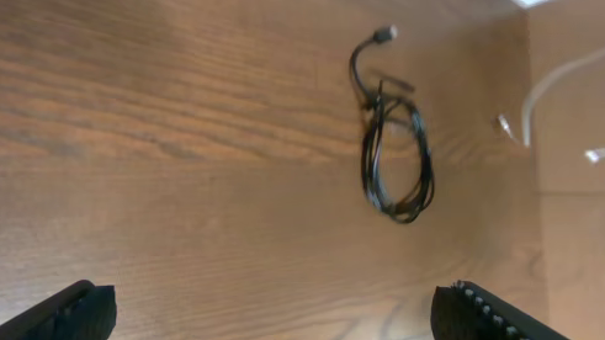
> How far does the camera sit from the surface at [179, 168]?
Options: 12.8 in | 2.9 in | 26.7 in | 6.1 in
12.8 in
> Which is nearer to us in this shot, the surface at [28, 126] or the surface at [500, 111]?
Options: the surface at [500, 111] | the surface at [28, 126]
the surface at [28, 126]
> Looking at this photo, what's the depth of the surface at [223, 295]?
Options: 13.7 in | 6.2 in | 9.2 in
13.7 in
